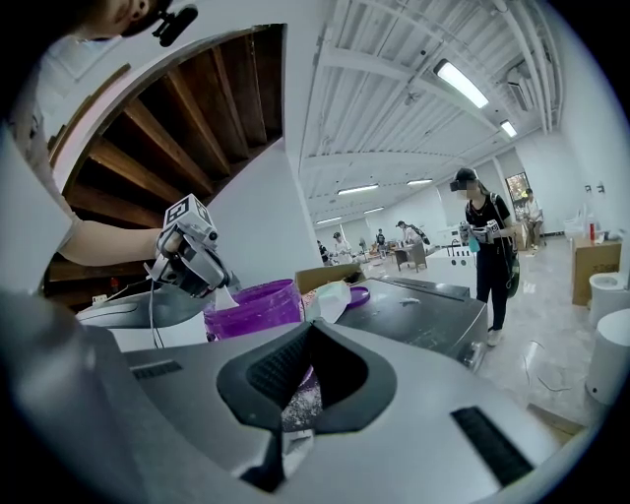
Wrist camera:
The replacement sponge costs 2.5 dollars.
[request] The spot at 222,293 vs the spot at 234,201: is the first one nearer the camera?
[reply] yes
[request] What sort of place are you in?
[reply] You are in a large indoor room with white walls and ceiling lights.
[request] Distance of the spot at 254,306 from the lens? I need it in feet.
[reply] approx. 0.6 feet
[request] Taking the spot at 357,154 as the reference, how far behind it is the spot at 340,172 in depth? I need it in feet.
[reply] approx. 1.7 feet
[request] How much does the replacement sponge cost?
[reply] The replacement sponge costs 2.5 dollars.
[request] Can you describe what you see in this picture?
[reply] A fisheye view past your gripper shows a dark table with a few containers, a hand-held gripper on the left, and several people in a bright room with a staircase.
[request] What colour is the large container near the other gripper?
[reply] Purple
